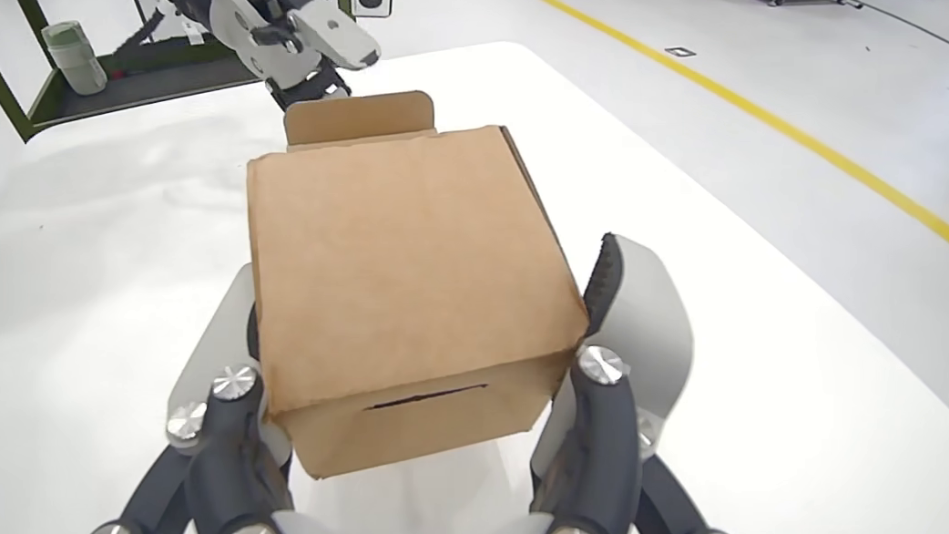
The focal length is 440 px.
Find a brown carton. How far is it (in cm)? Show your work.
Position in the image: (421, 310)
Edges: (256, 298), (563, 256)
Apparent size = √((563 - 256)² + (298 - 256)²) = 310 px
True size ≈ 7.4 cm
Depth = focal length × true size / apparent size = 440 × 7.4 / 310 = 10.5 cm
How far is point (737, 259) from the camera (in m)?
0.292
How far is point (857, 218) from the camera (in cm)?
143.3
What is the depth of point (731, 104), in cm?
201.7
